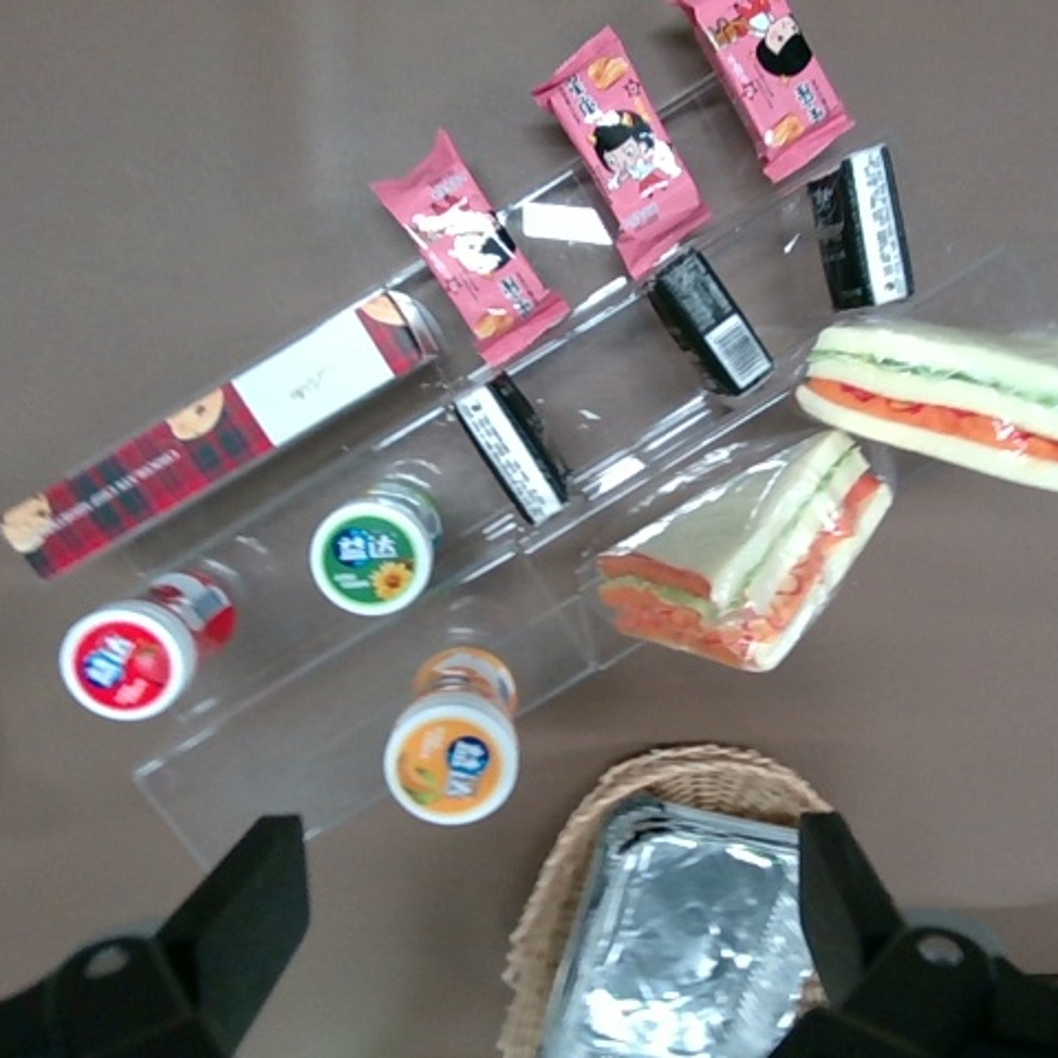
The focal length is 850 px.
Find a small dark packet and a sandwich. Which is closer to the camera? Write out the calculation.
Small dark packet: pixel (695, 307), depth ≈ 41.9 cm
Sandwich: pixel (724, 583), depth ≈ 32.7 cm
Compare the depths: 32.7 < 41.9
Closer to the camera: sandwich
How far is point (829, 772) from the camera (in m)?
0.625
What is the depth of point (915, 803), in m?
0.636
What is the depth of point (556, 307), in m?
0.500
